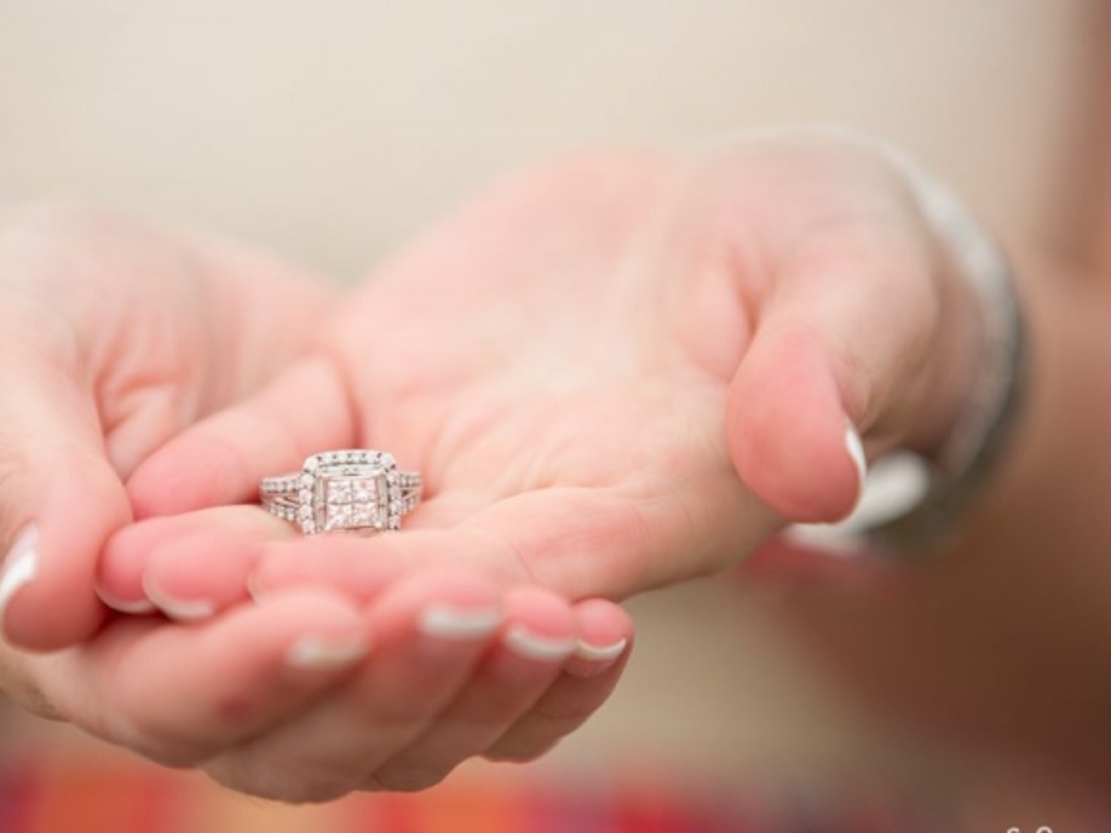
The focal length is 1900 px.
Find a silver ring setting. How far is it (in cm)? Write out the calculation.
Position in the image: (344, 492)
Edge pixels: (261, 498), (419, 488)
Size in pixels = √((419 − 261)² + (498 − 488)²) = 158 px
Actual size ≈ 2.0 cm
Distance = focal length × actual size / size in pixels = 1900 × 2.0 / 158 = 24.1 cm
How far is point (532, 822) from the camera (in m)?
0.324
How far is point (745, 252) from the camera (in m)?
0.272
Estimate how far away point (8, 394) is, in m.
0.227
